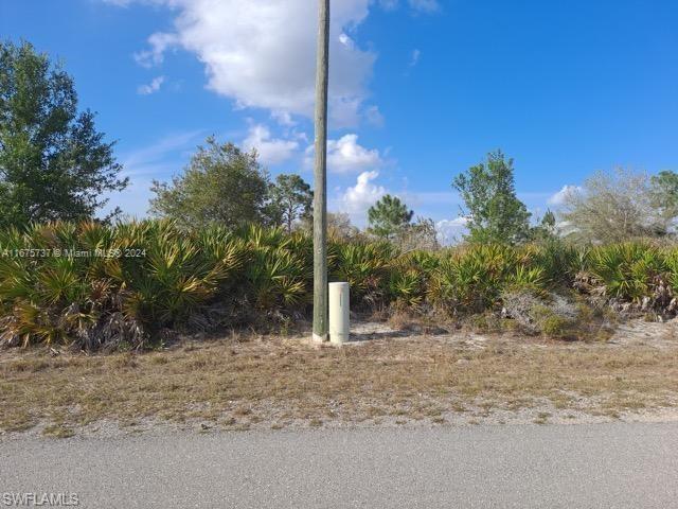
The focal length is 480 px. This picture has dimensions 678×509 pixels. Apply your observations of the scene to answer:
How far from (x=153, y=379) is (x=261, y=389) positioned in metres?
1.72

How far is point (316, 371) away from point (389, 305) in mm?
4895

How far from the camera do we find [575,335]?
10281 mm

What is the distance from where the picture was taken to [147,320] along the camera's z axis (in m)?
9.37

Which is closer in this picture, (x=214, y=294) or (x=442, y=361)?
(x=442, y=361)

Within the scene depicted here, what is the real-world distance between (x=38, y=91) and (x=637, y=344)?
61.8 ft

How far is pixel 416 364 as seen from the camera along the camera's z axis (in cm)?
777

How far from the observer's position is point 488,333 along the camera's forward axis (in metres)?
10.6

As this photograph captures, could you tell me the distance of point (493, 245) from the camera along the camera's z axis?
41.2 ft

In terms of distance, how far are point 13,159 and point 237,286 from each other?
31.1ft

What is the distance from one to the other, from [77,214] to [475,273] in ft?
44.4

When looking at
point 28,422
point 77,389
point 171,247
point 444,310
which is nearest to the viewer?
point 28,422

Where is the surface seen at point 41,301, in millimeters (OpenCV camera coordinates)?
(-5507, 874, 8828)

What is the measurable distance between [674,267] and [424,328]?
679 cm

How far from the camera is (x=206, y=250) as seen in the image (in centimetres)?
1020

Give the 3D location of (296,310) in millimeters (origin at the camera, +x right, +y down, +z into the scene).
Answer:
(-974, 1263, 10820)

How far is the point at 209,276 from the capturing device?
9688mm

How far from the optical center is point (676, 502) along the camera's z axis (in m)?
3.30

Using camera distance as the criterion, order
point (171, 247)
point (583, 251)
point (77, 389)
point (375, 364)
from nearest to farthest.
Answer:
point (77, 389) → point (375, 364) → point (171, 247) → point (583, 251)

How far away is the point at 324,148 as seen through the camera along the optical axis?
30.7 feet

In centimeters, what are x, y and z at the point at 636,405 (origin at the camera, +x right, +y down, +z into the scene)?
(336, 171, 539)

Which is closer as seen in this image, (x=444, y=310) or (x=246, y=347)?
(x=246, y=347)
